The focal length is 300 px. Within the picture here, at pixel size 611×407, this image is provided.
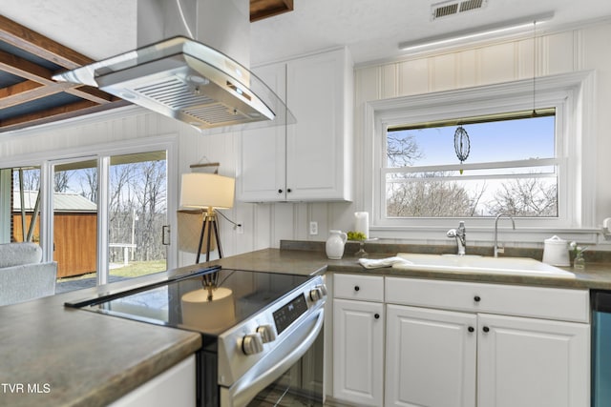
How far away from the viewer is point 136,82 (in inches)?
42.0

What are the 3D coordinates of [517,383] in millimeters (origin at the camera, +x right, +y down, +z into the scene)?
(1022, 868, 1432)

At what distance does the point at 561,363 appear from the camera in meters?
1.37

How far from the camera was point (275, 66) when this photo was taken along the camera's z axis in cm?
224

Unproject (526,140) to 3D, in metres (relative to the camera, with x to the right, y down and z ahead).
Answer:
(1.54, -0.44, 2.07)

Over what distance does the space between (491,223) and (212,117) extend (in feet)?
6.35

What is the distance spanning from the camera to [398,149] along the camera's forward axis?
2.39 m

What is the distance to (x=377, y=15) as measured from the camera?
1.78 meters

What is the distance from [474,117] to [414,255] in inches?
43.8

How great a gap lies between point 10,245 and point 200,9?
2.48 meters

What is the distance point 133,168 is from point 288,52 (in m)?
2.34

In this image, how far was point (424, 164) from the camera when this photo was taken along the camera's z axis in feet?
7.60

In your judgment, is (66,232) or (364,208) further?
(66,232)

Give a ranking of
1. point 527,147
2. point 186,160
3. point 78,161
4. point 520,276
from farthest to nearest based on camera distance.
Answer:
point 78,161
point 186,160
point 527,147
point 520,276

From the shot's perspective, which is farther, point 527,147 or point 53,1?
point 527,147

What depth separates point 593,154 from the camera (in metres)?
1.83

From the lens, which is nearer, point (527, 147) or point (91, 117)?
point (527, 147)

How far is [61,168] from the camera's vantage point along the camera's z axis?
395 cm

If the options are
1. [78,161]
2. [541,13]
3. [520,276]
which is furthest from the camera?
[78,161]

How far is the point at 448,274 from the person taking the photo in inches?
61.1

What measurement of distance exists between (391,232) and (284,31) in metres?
1.58

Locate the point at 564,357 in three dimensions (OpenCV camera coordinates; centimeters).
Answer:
(119, 71, 136)

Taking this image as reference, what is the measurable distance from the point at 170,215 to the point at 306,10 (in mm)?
2289
